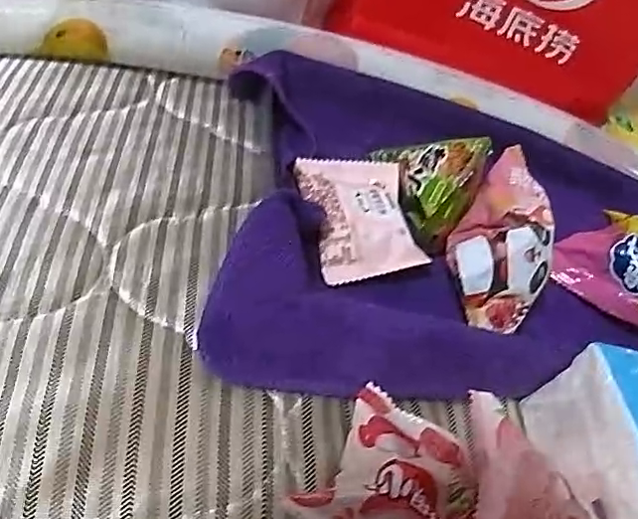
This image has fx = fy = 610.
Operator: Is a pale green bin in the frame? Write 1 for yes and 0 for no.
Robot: 0
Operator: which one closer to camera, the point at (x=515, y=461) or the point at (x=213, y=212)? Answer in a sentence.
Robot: The nearer one is the point at (x=515, y=461).
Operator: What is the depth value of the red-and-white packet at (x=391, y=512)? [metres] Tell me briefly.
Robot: 0.182 meters.
